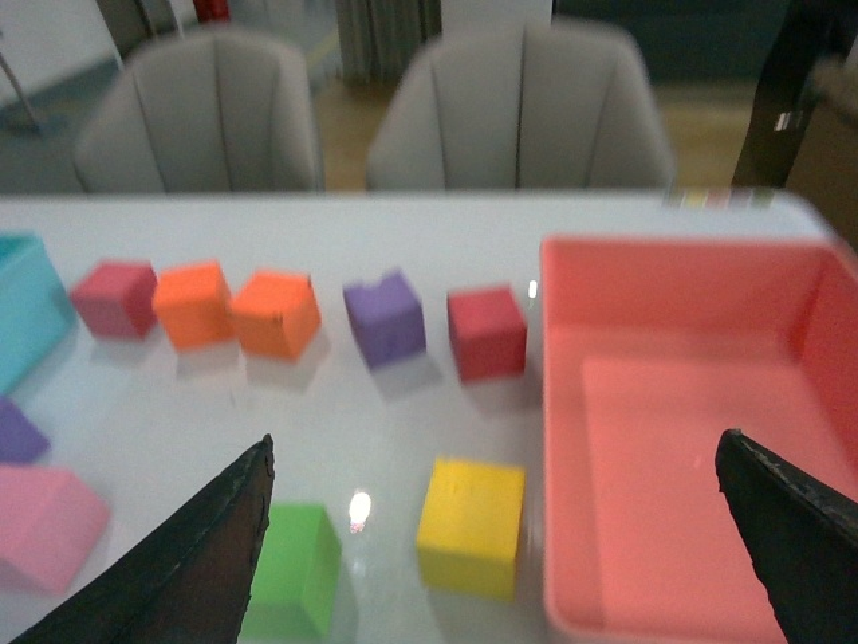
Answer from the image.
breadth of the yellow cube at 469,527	6 centimeters
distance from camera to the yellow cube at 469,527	33 centimeters
